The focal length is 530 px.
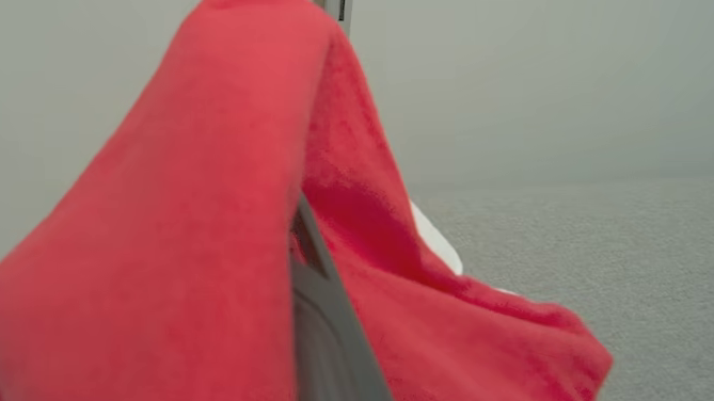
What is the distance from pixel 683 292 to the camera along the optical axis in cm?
40.0

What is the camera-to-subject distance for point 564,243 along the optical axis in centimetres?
44.5

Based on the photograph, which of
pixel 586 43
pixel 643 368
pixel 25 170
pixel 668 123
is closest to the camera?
pixel 643 368

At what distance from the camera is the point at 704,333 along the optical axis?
0.37 m

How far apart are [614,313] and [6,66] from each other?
0.66 m

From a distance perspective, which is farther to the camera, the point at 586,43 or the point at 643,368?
the point at 586,43

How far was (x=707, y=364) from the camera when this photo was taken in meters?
0.34

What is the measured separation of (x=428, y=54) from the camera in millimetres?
734

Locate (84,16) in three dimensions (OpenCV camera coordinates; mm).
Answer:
(-326, -223, 570)

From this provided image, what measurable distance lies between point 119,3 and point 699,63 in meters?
0.84

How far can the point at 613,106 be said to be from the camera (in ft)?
2.83

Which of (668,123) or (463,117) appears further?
(668,123)

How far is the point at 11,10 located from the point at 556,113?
76.6 centimetres

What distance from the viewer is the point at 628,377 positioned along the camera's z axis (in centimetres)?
33.4

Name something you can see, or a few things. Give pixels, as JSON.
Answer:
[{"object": "cloth", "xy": [165, 305]}]

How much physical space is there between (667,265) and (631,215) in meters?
0.07

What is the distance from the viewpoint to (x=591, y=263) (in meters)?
0.42

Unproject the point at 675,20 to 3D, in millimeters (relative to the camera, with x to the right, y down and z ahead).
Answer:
(447, -258, 816)
